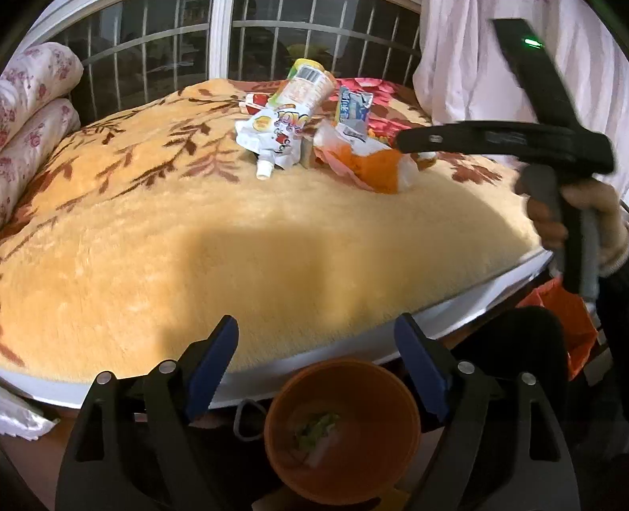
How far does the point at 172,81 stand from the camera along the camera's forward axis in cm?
54.1

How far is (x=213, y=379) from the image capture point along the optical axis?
0.08 m

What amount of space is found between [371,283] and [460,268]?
3.77 inches

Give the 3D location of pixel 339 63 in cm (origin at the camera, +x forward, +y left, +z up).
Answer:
(67.8, -8.5, 68.9)

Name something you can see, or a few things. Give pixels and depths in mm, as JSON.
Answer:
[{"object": "bed blanket", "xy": [196, 244], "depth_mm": 157}]

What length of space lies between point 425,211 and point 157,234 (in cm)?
23.4

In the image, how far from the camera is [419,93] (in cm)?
53.2

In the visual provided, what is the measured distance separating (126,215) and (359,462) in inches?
21.58

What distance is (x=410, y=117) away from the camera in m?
0.56

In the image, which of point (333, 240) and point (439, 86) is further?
point (439, 86)

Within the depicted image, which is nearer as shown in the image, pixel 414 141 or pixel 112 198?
pixel 414 141

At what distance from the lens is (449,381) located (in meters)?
0.07

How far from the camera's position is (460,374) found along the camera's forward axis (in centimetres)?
6.8

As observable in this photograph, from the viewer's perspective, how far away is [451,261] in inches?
7.40

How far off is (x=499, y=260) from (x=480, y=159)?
0.41 metres

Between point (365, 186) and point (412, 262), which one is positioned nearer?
point (412, 262)

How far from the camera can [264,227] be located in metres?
0.17

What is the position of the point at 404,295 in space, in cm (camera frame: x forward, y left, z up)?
(17.3, -6.7, -3.0)
